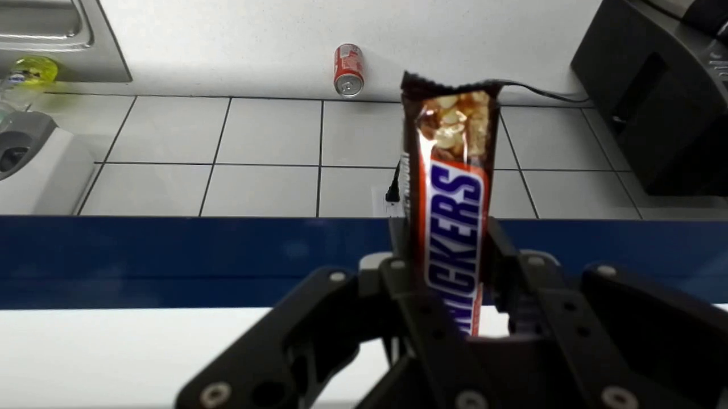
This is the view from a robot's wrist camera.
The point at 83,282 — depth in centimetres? about 27 cm
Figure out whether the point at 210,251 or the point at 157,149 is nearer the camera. the point at 210,251
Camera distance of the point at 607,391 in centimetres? about 7 cm
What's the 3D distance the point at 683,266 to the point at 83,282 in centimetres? about 43 cm
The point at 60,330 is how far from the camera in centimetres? about 28 cm
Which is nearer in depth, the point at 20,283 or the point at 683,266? the point at 20,283
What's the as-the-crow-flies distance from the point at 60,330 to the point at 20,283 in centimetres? about 4 cm
